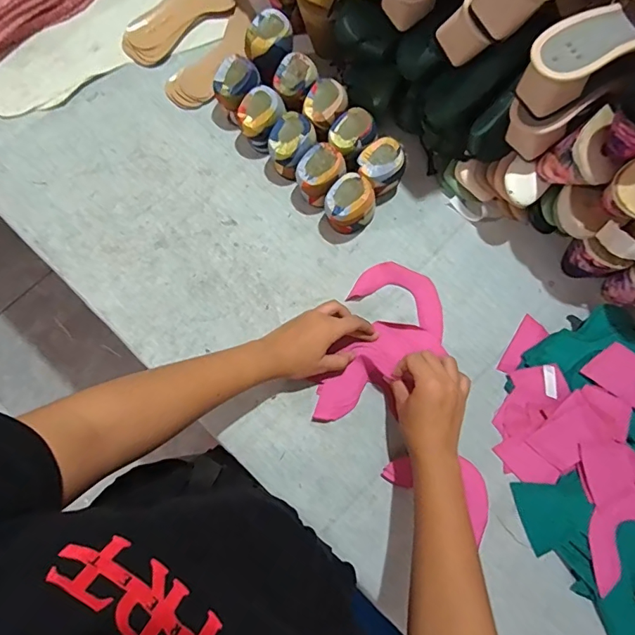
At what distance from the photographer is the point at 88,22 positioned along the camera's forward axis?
24.98 inches

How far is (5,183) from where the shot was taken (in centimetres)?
57.8

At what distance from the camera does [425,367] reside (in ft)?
1.59

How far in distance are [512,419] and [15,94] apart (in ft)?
2.49

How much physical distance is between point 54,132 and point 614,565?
2.790 ft

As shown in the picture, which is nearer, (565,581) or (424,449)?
(424,449)

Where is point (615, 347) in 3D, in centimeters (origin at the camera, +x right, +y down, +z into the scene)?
(35.0, 3.5, 54.7)

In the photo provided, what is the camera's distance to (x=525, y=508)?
542 millimetres

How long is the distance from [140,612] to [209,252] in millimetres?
452

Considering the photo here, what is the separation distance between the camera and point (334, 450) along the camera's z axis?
0.54 m

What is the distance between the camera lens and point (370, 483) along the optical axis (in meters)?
0.54

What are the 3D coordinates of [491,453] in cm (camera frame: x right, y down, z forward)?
(20.7, 16.1, 55.5)

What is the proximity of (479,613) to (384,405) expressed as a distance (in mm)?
240

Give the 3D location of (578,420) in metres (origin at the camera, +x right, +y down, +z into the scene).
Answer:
(0.304, 0.120, 0.543)

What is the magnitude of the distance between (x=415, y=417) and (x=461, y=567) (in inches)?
5.38

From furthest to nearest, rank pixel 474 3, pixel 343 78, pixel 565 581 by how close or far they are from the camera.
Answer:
pixel 343 78 → pixel 565 581 → pixel 474 3

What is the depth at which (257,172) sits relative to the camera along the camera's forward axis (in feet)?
2.04

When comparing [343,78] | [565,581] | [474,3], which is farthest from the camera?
[343,78]

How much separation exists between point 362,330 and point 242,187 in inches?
9.90

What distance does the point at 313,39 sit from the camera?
634 mm

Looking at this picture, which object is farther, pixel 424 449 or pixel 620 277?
pixel 620 277

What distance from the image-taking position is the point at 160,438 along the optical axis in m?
0.40
